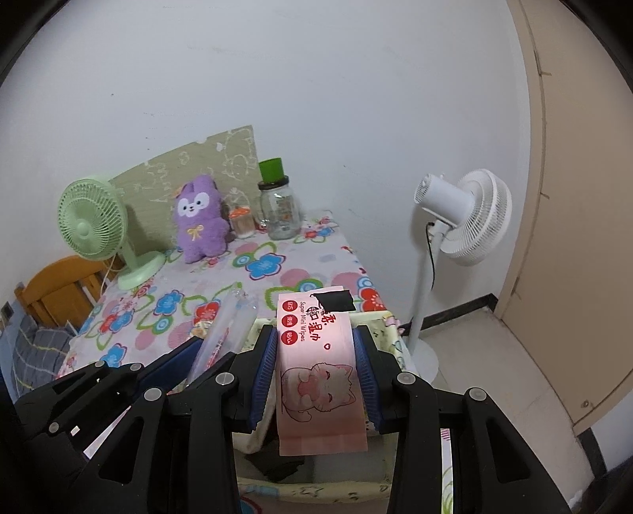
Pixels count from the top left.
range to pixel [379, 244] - 0.80 m.
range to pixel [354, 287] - 0.39 m.
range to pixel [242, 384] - 0.08 m.
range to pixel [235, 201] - 0.65 m.
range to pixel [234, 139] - 0.55 m.
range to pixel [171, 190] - 0.59 m.
